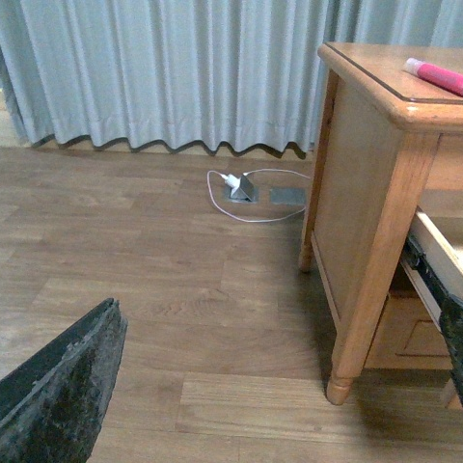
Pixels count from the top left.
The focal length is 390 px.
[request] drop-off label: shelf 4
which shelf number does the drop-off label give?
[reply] The drop-off label says shelf 4.
[request] Find the offset of the pink marker near (442, 78) from the fingertip point, expressed in the gripper frame. Reply in plain English.
[reply] Roughly 201 millimeters right, 11 millimeters up and 347 millimeters forward.
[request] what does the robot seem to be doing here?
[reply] Opening or closing a drawer
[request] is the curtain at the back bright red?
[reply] No, it's pale blue-grey
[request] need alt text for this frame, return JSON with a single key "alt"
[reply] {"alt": "Wrist camera view of a wooden desk with a drawer pulled open, on a wood floor with a pale curtain behind"}
